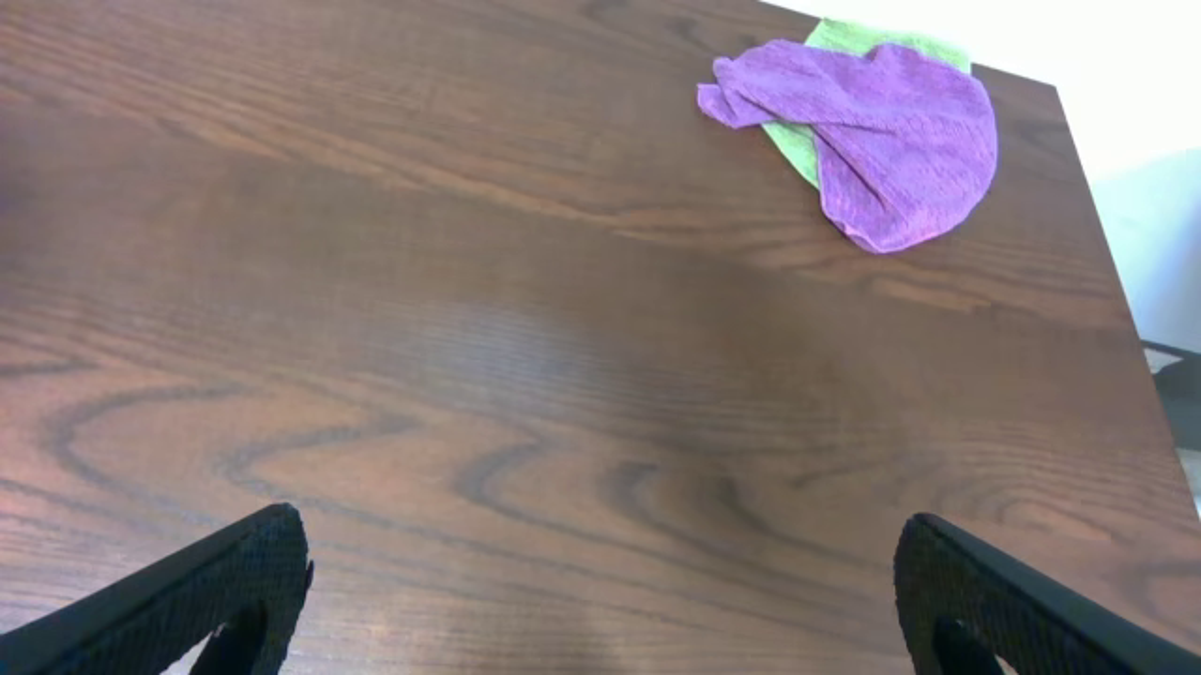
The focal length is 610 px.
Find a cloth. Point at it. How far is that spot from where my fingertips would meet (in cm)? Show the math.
Where the fingertips would meet: pixel (593, 558), depth ≈ 9.5 cm
Cloth: pixel (897, 113), depth ≈ 54.8 cm
Forward = object depth - fingertip depth = 54.8 - 9.5 = 45.3 cm
Right of the fingertips ≈ 27.5 cm
Down from the fingertips ≈ -23.5 cm
Straight-line distance = sqrt(forward^2 + right^2 + down^2) = sqrt(45.3^2 + 27.5^2 + (-23.5)^2) = 58.0 cm
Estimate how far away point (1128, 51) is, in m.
0.672
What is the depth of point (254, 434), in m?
0.366
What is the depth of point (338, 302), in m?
0.412
